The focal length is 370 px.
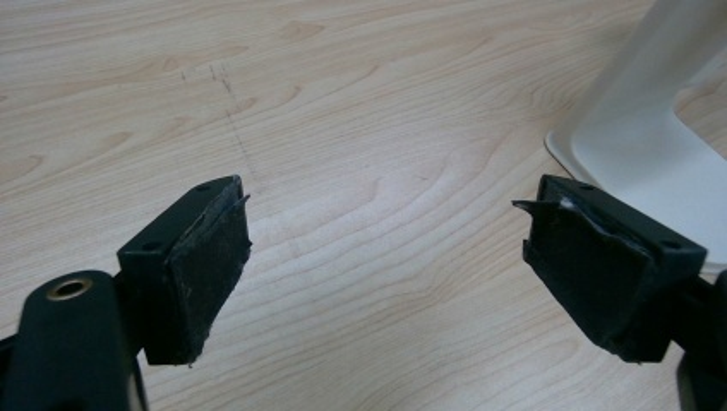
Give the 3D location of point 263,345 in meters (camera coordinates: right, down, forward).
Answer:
(-0.049, 0.068, 0.180)

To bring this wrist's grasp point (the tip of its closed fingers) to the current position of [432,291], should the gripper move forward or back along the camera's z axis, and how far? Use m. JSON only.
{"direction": "forward", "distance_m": 0.093}

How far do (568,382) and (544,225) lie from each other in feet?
0.426

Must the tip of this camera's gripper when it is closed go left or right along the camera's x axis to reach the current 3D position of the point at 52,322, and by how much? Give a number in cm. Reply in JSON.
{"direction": "left", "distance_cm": 5.5}

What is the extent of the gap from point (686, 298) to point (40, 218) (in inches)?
10.81

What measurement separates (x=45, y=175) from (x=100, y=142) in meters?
0.034

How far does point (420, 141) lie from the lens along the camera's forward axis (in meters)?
0.256

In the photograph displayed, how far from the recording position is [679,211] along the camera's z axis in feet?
0.757

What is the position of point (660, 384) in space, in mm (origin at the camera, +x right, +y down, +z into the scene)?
(149, 90, 186)

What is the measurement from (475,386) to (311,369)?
79 millimetres

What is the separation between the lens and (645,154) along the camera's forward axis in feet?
0.826

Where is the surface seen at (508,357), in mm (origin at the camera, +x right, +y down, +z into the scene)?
(73, 76, 187)

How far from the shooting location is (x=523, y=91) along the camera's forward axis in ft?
0.959

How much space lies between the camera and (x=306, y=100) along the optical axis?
0.878 feet

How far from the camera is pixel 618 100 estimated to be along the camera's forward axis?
0.733 ft

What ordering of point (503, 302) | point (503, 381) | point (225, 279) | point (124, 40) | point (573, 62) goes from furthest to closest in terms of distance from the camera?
point (573, 62) → point (124, 40) → point (503, 302) → point (503, 381) → point (225, 279)

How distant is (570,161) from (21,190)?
13.28 inches

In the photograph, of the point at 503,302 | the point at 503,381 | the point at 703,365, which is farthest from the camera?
the point at 503,302

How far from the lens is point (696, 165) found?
25.2 cm

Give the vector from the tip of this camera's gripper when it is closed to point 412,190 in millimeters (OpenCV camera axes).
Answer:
(26, -5, 126)

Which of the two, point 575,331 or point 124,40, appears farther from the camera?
point 124,40

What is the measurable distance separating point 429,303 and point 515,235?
0.071 meters

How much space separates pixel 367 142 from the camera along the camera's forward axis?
9.91 inches

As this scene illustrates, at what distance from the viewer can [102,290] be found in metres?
0.067

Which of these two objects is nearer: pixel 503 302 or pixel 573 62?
pixel 503 302

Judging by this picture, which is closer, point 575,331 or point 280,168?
point 575,331

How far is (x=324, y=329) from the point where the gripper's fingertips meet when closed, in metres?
0.106
